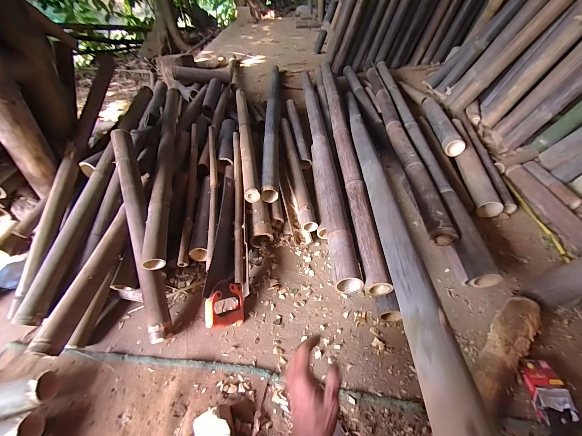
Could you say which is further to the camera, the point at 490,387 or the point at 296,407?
the point at 490,387

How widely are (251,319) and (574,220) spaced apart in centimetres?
102.1

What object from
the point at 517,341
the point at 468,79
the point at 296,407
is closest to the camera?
the point at 296,407

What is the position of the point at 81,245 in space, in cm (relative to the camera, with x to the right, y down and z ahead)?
(-59.2, 7.9, 69.8)

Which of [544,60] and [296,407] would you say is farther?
[544,60]

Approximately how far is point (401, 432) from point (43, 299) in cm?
87.7

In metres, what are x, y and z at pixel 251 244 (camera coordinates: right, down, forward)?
(-0.126, 0.086, 0.789)

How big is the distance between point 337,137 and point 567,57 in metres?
0.897

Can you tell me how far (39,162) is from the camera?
73.0 centimetres

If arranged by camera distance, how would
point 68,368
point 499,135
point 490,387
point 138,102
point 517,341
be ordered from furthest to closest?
1. point 499,135
2. point 138,102
3. point 68,368
4. point 517,341
5. point 490,387

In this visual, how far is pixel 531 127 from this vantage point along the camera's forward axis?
1014 millimetres

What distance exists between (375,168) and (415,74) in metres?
1.461

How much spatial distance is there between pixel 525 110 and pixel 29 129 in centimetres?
177.1

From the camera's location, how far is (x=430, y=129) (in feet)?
3.795

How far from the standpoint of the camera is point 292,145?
1.110 m

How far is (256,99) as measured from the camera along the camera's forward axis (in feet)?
5.083

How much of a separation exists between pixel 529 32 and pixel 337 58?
1.042 metres

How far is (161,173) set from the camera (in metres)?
0.788

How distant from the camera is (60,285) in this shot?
0.642m

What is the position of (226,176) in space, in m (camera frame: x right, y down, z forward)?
(-0.239, -0.157, 0.922)

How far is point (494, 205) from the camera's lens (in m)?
0.824

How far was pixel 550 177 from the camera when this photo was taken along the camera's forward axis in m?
0.878

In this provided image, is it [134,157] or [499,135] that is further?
[499,135]
